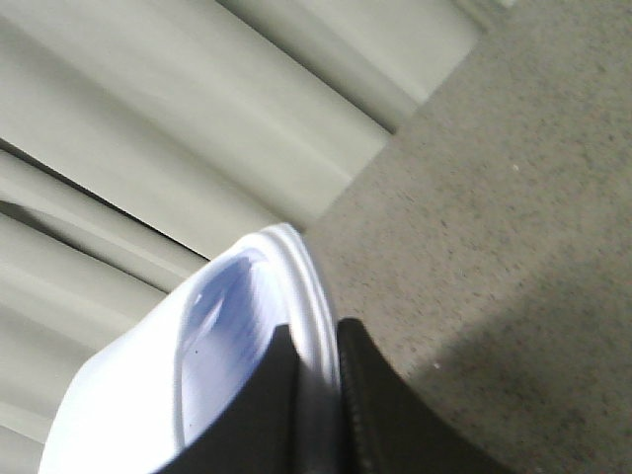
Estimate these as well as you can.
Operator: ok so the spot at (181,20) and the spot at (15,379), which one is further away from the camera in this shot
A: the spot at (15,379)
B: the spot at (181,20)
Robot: A
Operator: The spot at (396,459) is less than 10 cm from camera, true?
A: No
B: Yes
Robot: B
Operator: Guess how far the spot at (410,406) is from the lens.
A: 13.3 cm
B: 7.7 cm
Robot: B
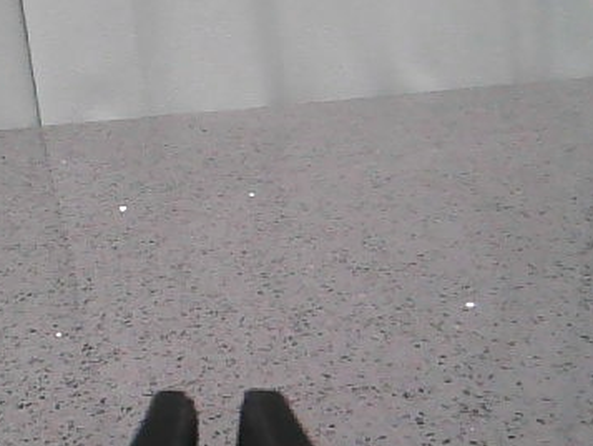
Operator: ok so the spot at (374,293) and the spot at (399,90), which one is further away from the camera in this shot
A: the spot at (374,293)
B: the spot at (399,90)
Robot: B
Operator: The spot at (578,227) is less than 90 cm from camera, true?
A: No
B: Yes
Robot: B
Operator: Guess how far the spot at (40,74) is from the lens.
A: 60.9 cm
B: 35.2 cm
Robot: A
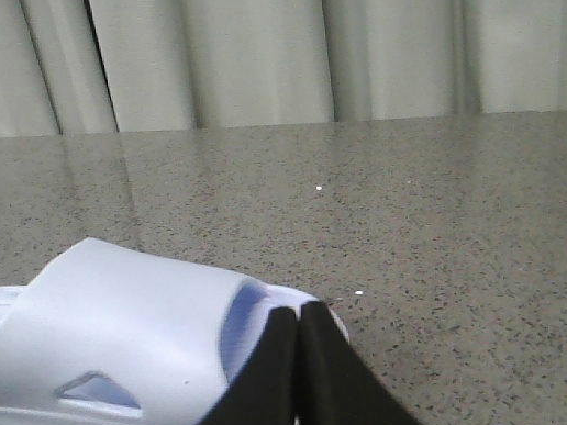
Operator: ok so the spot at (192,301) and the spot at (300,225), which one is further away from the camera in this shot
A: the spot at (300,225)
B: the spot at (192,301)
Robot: A
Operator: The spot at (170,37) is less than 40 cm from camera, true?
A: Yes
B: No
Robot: B
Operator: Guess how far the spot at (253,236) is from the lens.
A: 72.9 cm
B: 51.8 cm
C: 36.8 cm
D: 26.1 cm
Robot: C
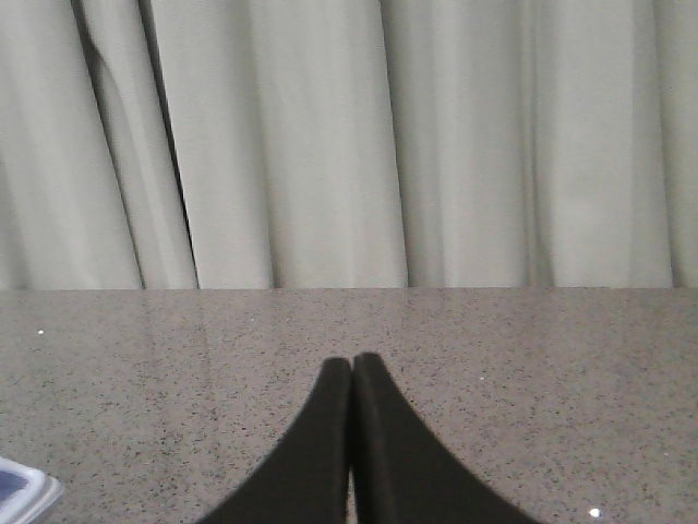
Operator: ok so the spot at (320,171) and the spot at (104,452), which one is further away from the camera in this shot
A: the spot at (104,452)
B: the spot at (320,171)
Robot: B
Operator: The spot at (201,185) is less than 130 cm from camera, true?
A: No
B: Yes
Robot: B
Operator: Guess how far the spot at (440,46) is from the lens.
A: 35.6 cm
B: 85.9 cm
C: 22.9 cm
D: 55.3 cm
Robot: D
